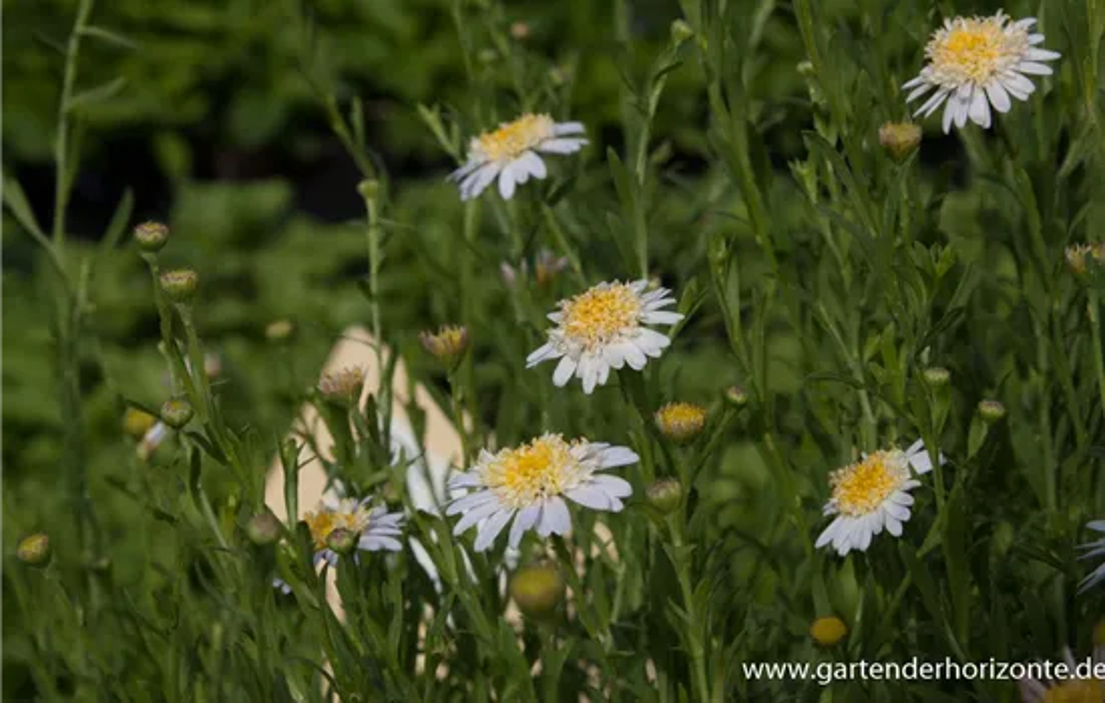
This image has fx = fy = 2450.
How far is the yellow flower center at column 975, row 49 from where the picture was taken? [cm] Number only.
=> 41.2
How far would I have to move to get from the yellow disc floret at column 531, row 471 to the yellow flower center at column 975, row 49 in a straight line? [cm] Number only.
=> 10.5
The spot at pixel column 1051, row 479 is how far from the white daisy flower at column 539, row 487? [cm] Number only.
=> 9.9
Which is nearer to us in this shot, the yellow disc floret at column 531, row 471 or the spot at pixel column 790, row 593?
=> yellow disc floret at column 531, row 471
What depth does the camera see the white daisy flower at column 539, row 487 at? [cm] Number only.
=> 38.6
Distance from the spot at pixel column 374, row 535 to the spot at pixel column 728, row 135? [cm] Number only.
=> 10.0
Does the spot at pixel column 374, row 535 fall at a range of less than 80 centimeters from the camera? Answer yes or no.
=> yes
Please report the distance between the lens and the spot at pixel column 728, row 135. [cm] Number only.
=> 44.7
